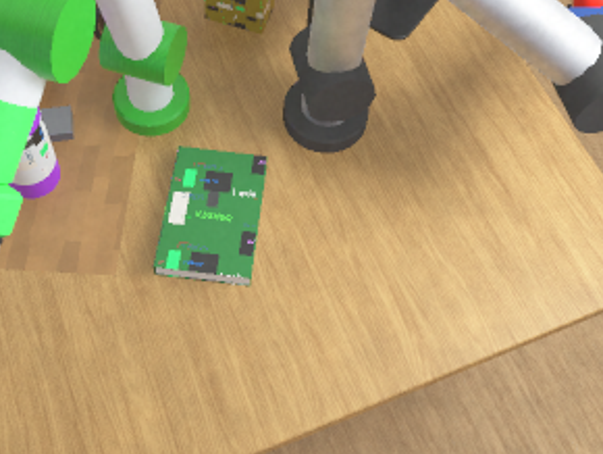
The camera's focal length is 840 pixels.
Prompt: whats closer to the camera pixel [381, 51] or pixel [129, 59]
Response: pixel [129, 59]

Prompt: How far into the scene is the book near [211, 217], counting from the camera? A rough figure will do. Write numbers in words.
Response: one hundred nineteen centimetres

Prompt: Is it the case that pixel [315, 140] lies farther from the camera than pixel [1, 59]? Write 1 for yes and 0 for no.
Response: 1

Prompt: Estimate how far from the lens pixel [315, 109] is. A rough figure will do. Write numbers in words.
Response: one hundred seventeen centimetres

Prompt: What distance separates pixel [302, 61] from the camera? A rough figure will do. Write numbers in words.
Response: one hundred seventeen centimetres

Prompt: In this picture, how far from the camera is pixel [250, 196]? A rough figure will do. Write numbers in words.
Response: one hundred twenty-one centimetres

Prompt: How far are pixel [315, 109] and the book near [211, 217] from each other? A rough figure will do. Write numbers in words.
Response: twenty-one centimetres

Prompt: dist pixel [250, 196] to pixel [315, 140]? A rough figure will do. Write numbers in words.
Response: thirteen centimetres

